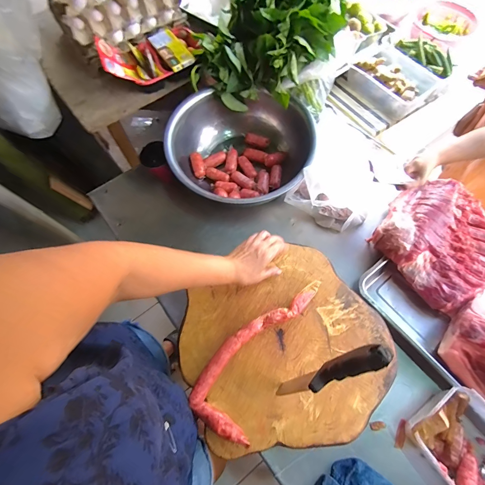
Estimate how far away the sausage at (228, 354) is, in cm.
57.2
